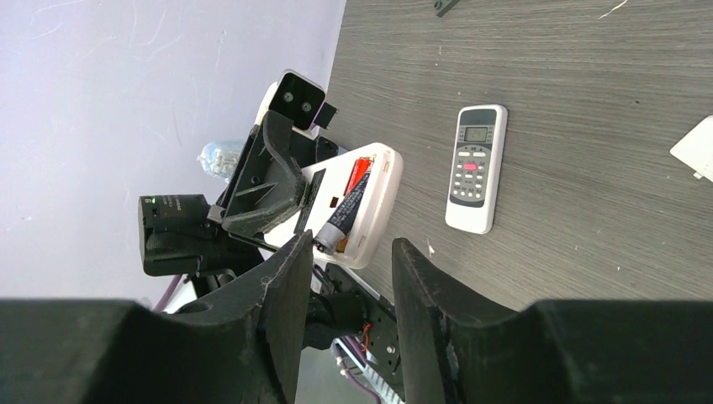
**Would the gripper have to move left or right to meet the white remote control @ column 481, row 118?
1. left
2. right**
2. right

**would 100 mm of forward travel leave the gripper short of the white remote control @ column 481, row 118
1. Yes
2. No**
1. Yes

